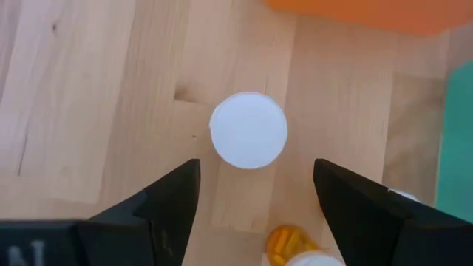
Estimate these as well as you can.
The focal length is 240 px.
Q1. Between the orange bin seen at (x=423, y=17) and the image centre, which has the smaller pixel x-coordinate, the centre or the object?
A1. The centre.

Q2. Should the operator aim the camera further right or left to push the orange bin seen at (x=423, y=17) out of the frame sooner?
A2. Left.

